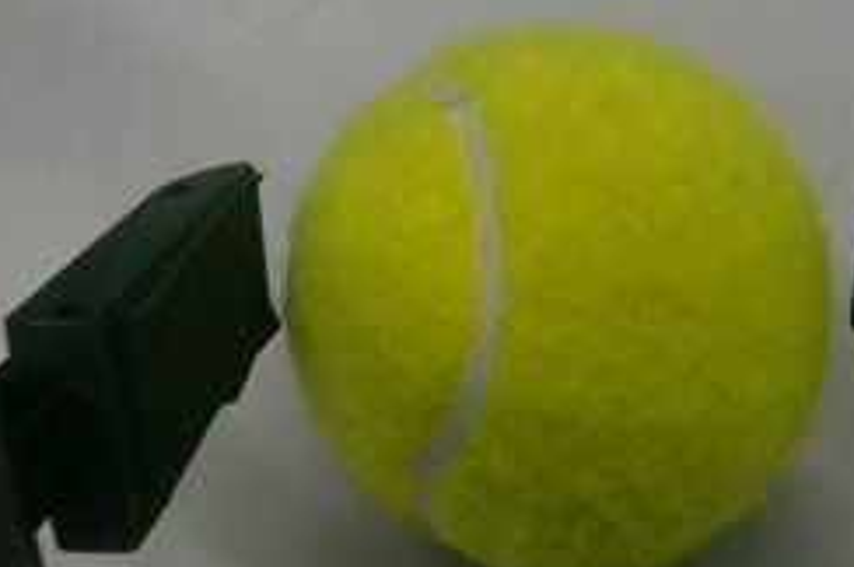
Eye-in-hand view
With the gripper opened to 3 cm, will the tennis ball fit between the fingers? (Y/N) N.
what depth is the tennis ball at
No need to be exact. 7 cm.
